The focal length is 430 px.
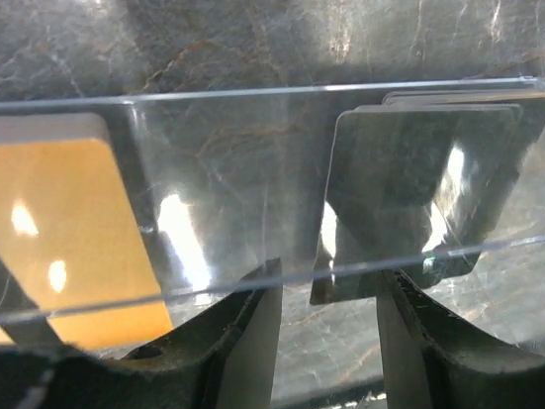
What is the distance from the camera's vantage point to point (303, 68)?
4.50 inches

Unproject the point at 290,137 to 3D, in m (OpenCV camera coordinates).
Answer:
(0.006, -0.019, 0.126)

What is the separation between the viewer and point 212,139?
4.88 inches

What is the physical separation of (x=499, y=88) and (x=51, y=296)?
0.143 meters

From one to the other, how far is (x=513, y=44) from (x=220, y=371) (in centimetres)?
11.7

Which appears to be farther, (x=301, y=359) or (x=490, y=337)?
(x=301, y=359)

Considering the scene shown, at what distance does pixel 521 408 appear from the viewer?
0.128 feet

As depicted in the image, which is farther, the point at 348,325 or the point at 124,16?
the point at 348,325

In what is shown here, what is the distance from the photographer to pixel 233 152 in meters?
0.127

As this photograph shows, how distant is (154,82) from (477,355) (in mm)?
95

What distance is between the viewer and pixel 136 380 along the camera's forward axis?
0.044 meters

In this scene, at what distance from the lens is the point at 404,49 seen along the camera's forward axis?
0.113m

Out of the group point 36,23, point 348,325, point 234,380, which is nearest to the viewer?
point 234,380

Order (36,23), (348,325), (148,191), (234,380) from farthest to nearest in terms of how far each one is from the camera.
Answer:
(348,325) > (148,191) > (36,23) > (234,380)

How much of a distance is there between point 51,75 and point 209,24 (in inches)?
1.51

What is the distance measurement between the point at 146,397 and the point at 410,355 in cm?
5.2

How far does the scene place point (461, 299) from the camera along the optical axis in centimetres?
21.3

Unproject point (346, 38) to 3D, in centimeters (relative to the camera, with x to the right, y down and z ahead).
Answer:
(1.9, -4.3, 11.0)

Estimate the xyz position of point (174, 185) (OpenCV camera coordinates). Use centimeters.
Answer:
(-2.7, -0.5, 12.9)

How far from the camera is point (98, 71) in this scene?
10.9 cm

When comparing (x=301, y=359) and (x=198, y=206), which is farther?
(x=301, y=359)

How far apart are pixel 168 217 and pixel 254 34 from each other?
0.189ft

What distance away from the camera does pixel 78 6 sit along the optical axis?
0.099m
